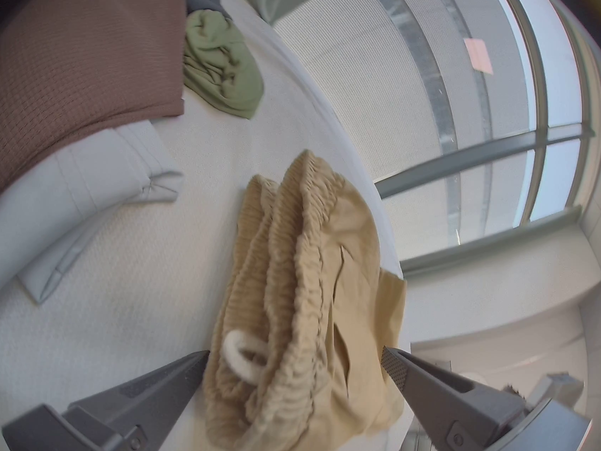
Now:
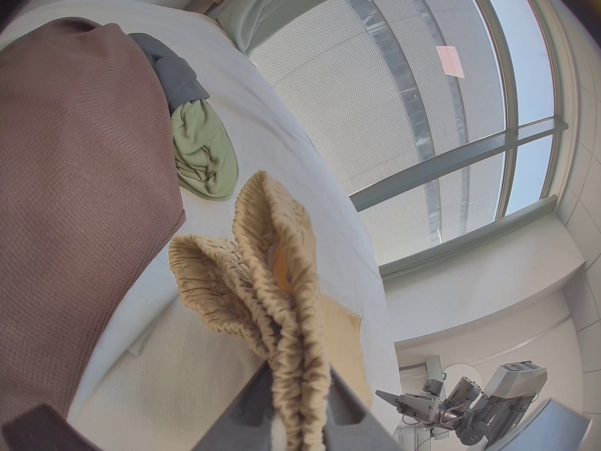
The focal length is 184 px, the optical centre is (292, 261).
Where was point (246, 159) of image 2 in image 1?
[274, 96]
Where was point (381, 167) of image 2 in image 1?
[405, 156]
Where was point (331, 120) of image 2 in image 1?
[355, 102]
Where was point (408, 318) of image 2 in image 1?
[420, 319]
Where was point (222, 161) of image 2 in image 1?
[243, 66]
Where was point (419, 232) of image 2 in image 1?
[438, 229]
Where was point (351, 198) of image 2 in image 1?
[374, 185]
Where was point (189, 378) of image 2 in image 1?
[132, 370]
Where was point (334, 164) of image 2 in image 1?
[356, 149]
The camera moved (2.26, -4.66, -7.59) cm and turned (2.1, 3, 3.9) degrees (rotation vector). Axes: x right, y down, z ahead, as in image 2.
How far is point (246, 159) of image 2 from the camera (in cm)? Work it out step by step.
Match in image 1: (274, 96)
Lens distortion: too large to triangulate
Depth by eye: about 28.8 cm
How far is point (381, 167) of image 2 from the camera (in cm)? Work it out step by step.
Match in image 1: (405, 156)
Lens distortion: too large to triangulate
Depth by eye: about 126.4 cm
